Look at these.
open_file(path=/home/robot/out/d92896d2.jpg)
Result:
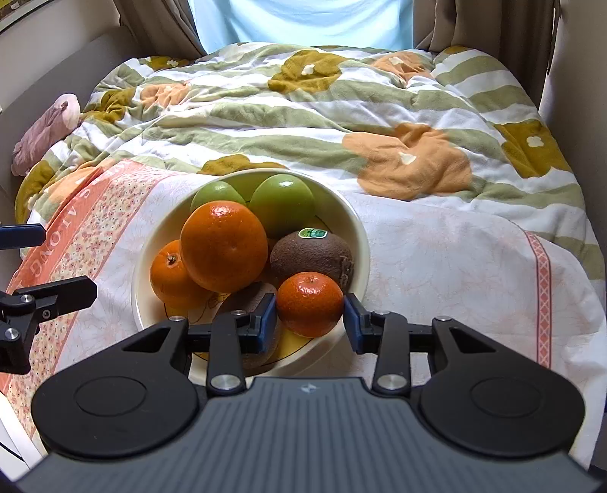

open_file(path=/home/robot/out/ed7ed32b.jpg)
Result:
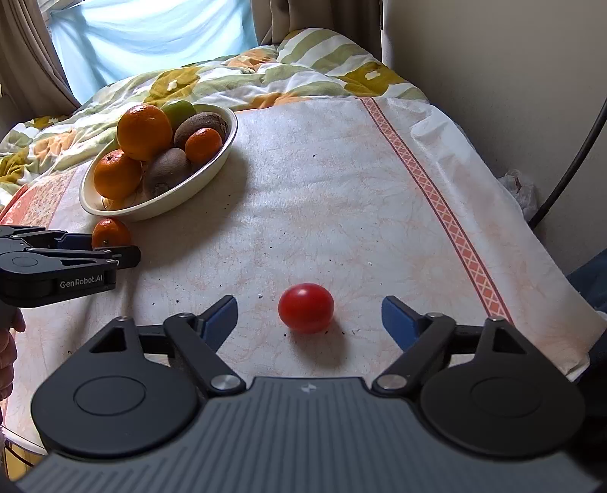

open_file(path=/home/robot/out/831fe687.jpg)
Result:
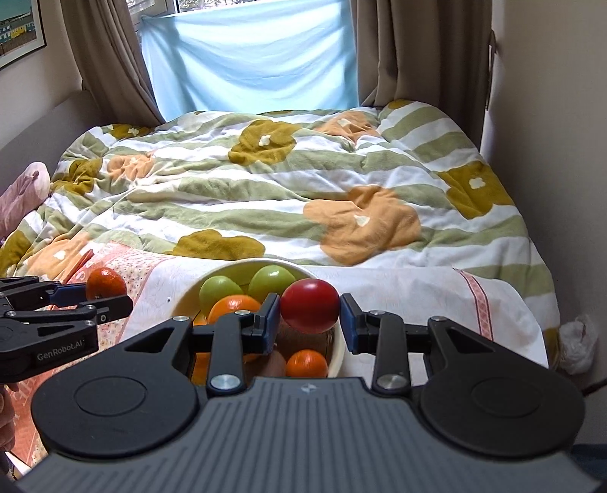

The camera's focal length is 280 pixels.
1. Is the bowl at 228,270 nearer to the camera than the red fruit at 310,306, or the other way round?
red fruit
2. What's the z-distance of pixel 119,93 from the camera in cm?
118.8
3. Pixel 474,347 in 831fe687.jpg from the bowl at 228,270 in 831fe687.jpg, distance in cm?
30.2
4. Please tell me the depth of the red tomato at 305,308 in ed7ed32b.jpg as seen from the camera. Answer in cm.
16.0
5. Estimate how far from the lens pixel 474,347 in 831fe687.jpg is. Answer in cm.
7.1
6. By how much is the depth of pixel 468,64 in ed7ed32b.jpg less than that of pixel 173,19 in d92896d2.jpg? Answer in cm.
37.1
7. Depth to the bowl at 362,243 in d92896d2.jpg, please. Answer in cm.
20.6
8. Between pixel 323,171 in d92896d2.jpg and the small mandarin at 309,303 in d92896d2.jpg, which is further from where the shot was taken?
pixel 323,171 in d92896d2.jpg
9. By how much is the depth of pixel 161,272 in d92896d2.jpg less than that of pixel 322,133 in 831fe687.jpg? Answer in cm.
68.8
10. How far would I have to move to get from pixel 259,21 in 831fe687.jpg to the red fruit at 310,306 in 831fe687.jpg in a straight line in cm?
145.9
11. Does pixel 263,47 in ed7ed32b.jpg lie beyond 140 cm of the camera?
no
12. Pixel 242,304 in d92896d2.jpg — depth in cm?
18.1
